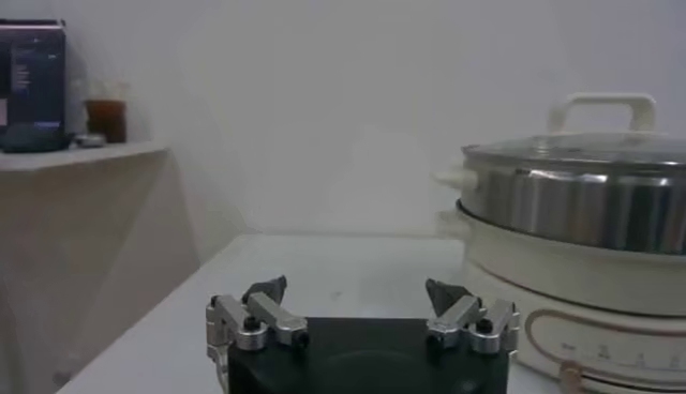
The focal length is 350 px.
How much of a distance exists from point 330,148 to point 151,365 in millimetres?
498

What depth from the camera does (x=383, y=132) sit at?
72.5 centimetres

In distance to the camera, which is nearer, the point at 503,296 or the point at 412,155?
the point at 503,296

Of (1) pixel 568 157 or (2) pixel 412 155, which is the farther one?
(2) pixel 412 155

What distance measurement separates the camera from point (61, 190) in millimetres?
804

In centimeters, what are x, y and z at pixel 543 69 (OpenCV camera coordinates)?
(38.5, -25.6, 67.2)

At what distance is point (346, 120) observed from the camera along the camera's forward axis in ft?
2.38

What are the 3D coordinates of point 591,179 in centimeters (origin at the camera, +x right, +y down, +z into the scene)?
(20.8, -2.0, 29.3)

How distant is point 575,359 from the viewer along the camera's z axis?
1.057 feet

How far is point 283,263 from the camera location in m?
0.65

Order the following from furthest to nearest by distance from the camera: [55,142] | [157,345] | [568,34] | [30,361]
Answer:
1. [30,361]
2. [568,34]
3. [55,142]
4. [157,345]

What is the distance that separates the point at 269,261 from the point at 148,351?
10.93 inches

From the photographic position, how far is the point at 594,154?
313 mm

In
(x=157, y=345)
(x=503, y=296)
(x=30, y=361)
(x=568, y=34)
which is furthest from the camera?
(x=30, y=361)

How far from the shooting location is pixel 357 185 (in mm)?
755

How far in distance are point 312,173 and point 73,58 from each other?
0.55 meters

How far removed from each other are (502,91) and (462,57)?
0.10 m

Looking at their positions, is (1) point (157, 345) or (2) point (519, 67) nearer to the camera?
(1) point (157, 345)

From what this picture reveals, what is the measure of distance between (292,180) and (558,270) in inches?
21.67

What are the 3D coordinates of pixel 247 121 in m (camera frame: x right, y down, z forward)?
(-0.201, -0.170, 0.740)

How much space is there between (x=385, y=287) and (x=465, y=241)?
16.7 centimetres

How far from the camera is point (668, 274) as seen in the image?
0.917 ft

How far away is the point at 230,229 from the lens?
0.80 m
